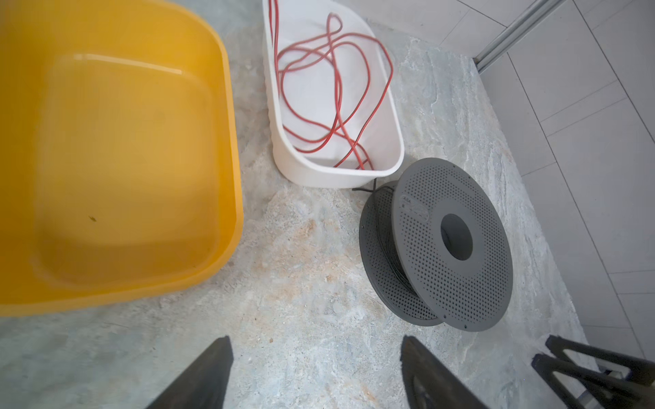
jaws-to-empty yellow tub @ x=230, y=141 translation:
70 millimetres to the left, then 55 millimetres up, then 141 millimetres forward.
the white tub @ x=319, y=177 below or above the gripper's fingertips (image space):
Above.
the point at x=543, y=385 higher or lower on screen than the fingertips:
Lower.
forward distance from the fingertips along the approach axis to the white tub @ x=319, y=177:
178 millimetres.
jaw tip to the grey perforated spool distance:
277 millimetres.
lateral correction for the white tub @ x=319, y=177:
6 millimetres to the right.
